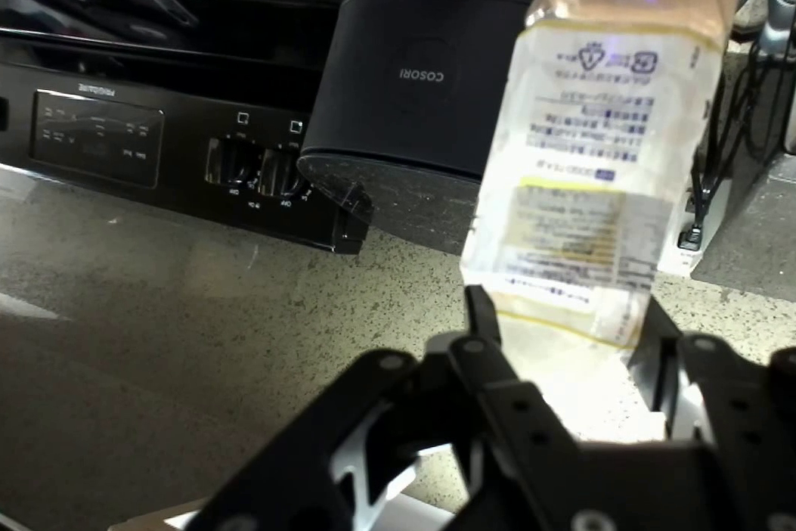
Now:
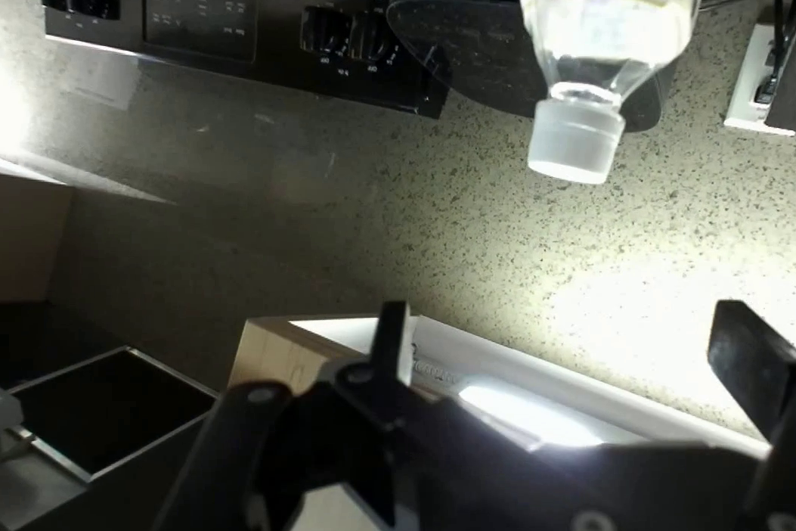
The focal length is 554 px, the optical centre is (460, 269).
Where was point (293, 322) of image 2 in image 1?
[168, 520]
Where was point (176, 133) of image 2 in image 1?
[65, 252]
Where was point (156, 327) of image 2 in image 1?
[19, 479]
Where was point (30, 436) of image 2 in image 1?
out of view
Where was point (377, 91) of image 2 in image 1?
[290, 226]
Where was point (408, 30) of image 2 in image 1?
[322, 178]
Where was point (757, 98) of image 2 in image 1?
[680, 244]
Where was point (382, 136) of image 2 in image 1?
[297, 265]
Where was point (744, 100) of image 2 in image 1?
[669, 246]
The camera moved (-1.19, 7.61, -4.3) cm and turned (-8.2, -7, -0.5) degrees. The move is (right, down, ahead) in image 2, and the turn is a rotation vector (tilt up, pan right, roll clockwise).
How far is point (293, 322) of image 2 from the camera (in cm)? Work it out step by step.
In image 1: (168, 520)
Lens distortion: small
Without the rotation = (168, 520) rotated by (8.2, 7, 0.5) degrees = (260, 417)
Parallax in y = 417 - 322 = 95 px
Pixels from centre = 417 - 269 = 148 px
Depth = (focal length * move down - pixels from centre * move ahead) / parallax = (554 * 7.61 - 148 * (-4.3)) / 95 = (4215.94 - (-636.4)) / 95 = 4852.34 / 95 = 51.1 cm
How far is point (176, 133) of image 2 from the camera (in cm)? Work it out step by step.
In image 1: (65, 252)
Lens distortion: small
Without the rotation = (65, 252) rotated by (8.2, 7, 0.5) degrees = (155, 173)
Parallax in y = 173 - 133 = 40 px
Pixels from centre = 173 - 269 = -96 px
Depth = (focal length * move down - pixels from centre * move ahead) / parallax = (554 * 7.61 - (-96) * (-4.3)) / 40 = (4215.94 - 412.8) / 40 = 3803.14 / 40 = 95.1 cm
